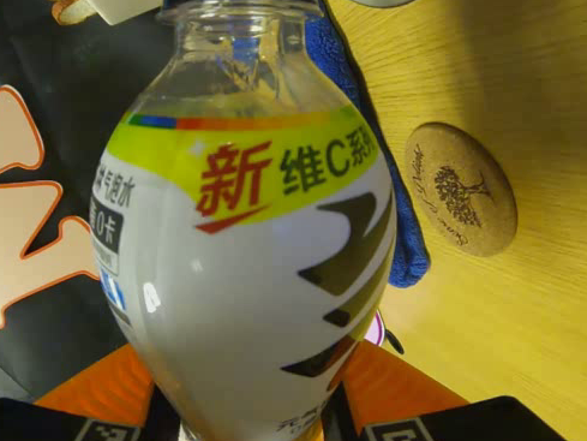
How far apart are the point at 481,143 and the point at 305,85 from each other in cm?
14.9

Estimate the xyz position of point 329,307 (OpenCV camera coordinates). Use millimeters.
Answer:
(7, 19, 72)

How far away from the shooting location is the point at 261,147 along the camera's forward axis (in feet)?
0.211

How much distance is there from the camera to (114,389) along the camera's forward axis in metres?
0.090

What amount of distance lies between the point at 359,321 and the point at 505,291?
0.219 m

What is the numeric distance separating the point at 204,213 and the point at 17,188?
0.535m

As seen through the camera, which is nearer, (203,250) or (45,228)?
(203,250)

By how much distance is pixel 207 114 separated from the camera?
0.213 ft

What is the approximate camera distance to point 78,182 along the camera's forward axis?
472 mm

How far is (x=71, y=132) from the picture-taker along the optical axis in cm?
45.5

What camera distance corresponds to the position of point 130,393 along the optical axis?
0.294 feet

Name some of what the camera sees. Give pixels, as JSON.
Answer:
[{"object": "round cork coaster", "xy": [460, 190]}, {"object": "clear water bottle", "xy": [247, 256]}]

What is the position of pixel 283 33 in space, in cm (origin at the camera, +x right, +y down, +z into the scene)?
(-0.1, -4.5, 7.3)

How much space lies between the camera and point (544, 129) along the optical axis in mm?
140

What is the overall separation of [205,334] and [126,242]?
0.95 inches

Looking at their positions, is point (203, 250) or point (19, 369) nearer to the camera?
point (203, 250)

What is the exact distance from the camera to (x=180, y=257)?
0.206 feet

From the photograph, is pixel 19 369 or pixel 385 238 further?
pixel 19 369
